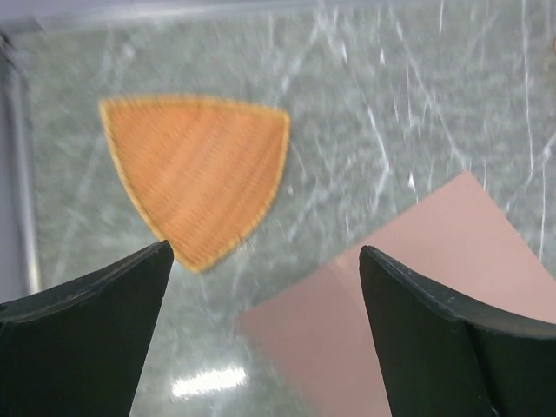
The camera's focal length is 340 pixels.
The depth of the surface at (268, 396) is 42.3 cm.
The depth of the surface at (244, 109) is 44.2 cm.
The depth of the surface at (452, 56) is 53.0 cm.
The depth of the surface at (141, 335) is 11.8 cm.
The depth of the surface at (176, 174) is 43.8 cm.
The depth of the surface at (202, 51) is 48.3 cm.
